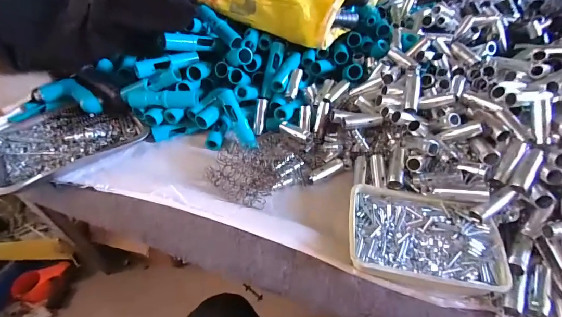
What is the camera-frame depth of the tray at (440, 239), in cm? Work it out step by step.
Edge pixels: (349, 226), (507, 260)
True size parallel to the image plane ≈ 23.1 cm
Apparent size = sqrt((507 - 349)^2 + (260 - 226)^2) = 162 px
Focal length ≈ 310 px
Depth = focal length * true size / apparent size = 310 * 23.1 / 162 = 44.2 cm
